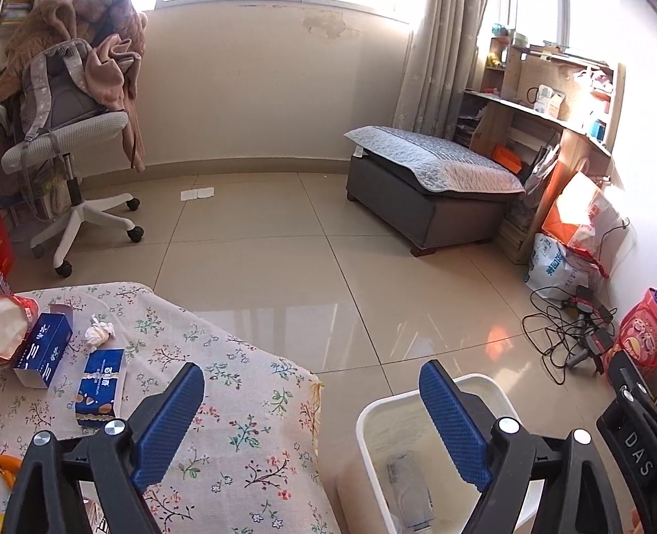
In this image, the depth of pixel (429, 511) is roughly 34.6cm.
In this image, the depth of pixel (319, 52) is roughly 129.7cm.
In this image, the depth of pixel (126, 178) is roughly 138.8cm.
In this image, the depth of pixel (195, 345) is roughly 35.1cm.
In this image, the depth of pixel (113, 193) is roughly 127.3cm.
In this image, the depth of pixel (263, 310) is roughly 76.5cm.
